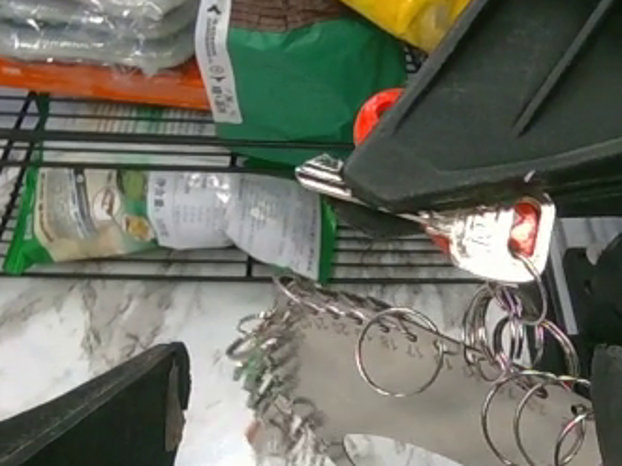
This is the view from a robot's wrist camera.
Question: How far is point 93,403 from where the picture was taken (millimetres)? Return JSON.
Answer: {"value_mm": 114}

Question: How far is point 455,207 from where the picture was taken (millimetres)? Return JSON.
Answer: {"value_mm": 148}

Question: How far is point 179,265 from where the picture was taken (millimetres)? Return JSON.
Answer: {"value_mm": 651}

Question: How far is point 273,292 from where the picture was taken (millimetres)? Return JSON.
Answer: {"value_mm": 642}

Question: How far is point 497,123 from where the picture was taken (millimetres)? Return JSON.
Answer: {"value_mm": 150}

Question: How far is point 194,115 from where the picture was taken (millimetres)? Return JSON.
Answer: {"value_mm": 595}

